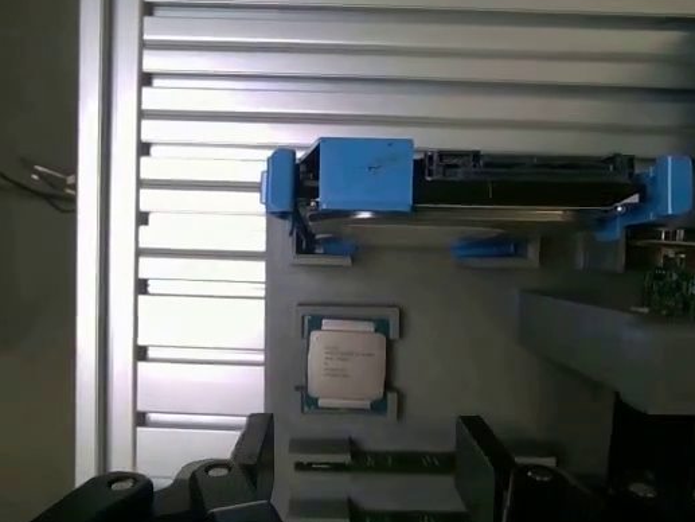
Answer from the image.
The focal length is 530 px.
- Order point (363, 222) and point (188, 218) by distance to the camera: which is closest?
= point (363, 222)
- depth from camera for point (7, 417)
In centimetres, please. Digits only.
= 110.1
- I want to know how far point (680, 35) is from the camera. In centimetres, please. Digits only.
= 31.2
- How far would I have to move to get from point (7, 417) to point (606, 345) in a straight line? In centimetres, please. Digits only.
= 127.5
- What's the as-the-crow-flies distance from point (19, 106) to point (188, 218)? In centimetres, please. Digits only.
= 101.9
